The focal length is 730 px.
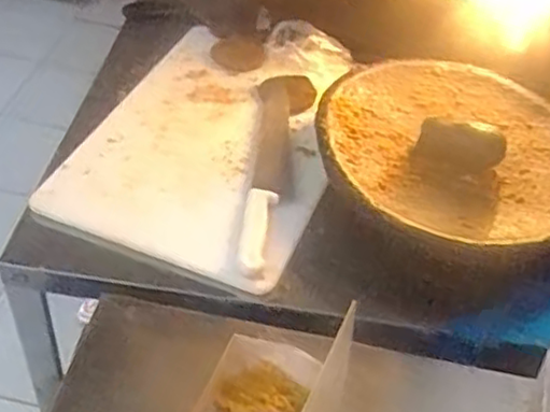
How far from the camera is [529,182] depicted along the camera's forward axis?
0.883 m

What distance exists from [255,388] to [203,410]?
5.0cm

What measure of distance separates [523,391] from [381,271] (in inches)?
7.24

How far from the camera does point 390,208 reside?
2.644 feet

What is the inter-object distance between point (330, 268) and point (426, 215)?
121 mm

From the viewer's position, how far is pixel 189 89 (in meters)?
0.997

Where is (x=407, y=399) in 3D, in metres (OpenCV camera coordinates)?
(0.129, 0.189, 0.712)

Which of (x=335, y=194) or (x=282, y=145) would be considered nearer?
(x=335, y=194)

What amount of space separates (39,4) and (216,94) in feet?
6.017

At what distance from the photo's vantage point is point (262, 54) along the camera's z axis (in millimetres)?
1048

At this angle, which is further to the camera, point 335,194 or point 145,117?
point 145,117

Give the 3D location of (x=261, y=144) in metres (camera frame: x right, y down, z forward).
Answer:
(-0.018, -0.077, 0.923)

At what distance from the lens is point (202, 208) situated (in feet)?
2.780

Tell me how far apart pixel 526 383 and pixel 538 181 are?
0.893 feet

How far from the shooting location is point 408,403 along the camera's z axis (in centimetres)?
70.8

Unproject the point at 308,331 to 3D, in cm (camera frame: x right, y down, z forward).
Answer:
(3.4, 12.8, 74.6)

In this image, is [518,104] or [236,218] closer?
[236,218]

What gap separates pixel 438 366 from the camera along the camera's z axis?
2.443 ft

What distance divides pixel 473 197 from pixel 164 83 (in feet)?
1.439

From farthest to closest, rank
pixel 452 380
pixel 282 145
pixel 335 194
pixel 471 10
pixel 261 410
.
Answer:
1. pixel 471 10
2. pixel 282 145
3. pixel 335 194
4. pixel 452 380
5. pixel 261 410

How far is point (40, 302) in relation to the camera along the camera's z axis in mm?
851

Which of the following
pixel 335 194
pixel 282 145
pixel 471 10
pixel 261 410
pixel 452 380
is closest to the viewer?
pixel 261 410

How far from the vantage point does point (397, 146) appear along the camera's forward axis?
0.911m
